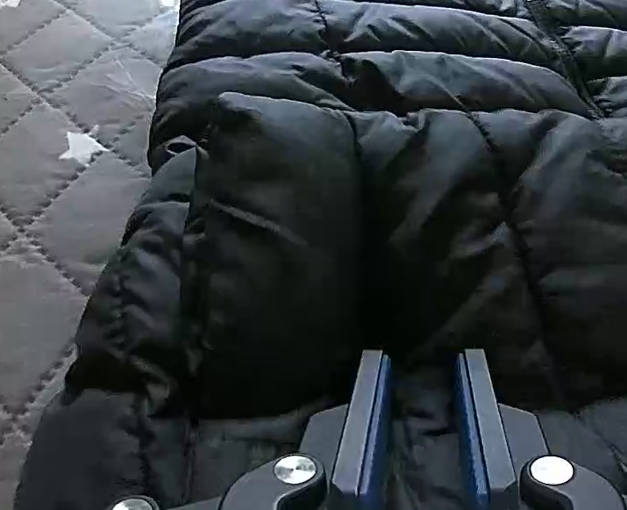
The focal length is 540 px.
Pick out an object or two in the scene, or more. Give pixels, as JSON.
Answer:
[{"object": "large black puffer jacket", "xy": [465, 106]}]

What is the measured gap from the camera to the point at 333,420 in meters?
0.094

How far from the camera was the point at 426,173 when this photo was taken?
6.83 inches

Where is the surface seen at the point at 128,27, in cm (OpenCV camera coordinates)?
(-13.1, -14.8, 32.6)

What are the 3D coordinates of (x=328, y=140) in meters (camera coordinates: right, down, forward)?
(0.004, -0.037, 0.172)

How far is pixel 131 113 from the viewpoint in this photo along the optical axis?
286 mm

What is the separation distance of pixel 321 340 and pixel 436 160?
0.237 feet

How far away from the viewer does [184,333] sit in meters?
0.153

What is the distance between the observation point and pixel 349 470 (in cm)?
7.9

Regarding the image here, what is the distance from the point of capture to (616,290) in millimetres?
161

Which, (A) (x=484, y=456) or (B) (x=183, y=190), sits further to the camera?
(B) (x=183, y=190)

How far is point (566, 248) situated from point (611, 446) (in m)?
0.068

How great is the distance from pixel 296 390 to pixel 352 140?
8.5 cm

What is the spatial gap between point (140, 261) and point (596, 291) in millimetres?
149

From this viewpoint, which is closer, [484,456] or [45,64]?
[484,456]

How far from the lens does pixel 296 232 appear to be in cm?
15.9

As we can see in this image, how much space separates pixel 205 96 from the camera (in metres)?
0.231

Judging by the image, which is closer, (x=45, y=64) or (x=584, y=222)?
(x=584, y=222)
